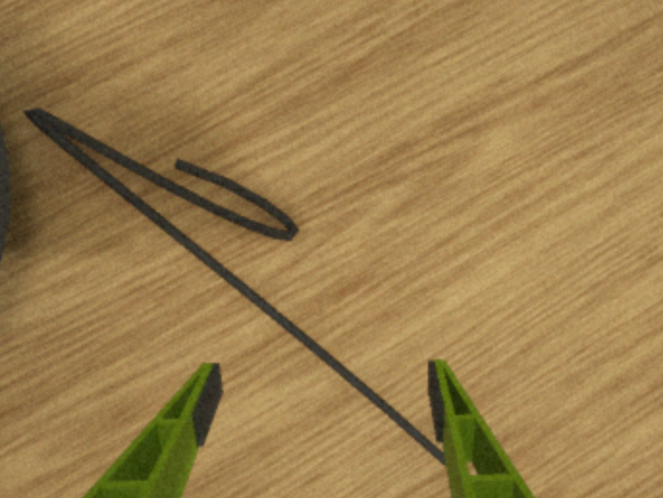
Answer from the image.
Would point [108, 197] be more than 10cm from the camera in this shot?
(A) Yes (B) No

(A) Yes

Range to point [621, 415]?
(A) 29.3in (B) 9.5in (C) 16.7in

(B) 9.5in

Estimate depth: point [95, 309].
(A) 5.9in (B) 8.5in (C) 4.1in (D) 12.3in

(B) 8.5in

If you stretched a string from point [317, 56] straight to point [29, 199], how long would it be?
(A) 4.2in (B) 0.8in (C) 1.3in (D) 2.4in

(A) 4.2in

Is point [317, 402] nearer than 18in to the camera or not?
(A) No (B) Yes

(B) Yes

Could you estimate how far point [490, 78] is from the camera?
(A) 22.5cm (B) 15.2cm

(A) 22.5cm

